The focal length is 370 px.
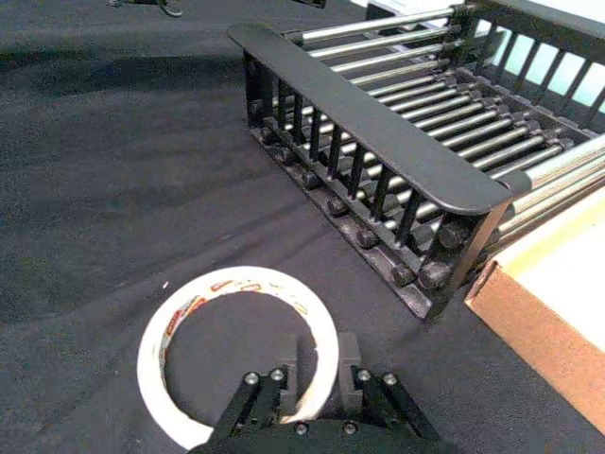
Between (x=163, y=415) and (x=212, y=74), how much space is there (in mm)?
360

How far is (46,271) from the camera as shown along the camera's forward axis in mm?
215

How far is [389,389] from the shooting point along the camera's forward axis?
0.494 ft

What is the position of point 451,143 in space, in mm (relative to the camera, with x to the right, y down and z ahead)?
(120, -73, 303)

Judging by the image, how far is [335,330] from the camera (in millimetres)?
189

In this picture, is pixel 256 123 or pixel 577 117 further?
pixel 577 117

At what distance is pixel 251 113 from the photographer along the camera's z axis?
0.315 metres

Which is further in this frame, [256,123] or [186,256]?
[256,123]

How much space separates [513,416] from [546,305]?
2.11 inches

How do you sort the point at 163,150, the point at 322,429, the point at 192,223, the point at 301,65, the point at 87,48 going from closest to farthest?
the point at 322,429 < the point at 301,65 < the point at 192,223 < the point at 163,150 < the point at 87,48

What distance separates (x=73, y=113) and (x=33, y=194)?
4.57 inches

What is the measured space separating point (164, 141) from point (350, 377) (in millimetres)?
250

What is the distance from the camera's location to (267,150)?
0.306m

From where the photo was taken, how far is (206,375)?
178mm

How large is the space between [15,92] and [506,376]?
47.2cm

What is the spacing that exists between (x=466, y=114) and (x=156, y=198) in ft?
0.927

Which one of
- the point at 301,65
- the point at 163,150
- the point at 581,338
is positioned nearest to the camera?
the point at 581,338

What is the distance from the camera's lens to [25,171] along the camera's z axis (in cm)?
27.8

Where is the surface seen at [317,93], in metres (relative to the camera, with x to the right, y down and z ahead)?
(0.006, -0.072, 0.193)

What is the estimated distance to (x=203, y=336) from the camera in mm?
191

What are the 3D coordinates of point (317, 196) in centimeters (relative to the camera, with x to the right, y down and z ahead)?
(0.9, -2.6, 26.3)

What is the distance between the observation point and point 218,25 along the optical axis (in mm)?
520
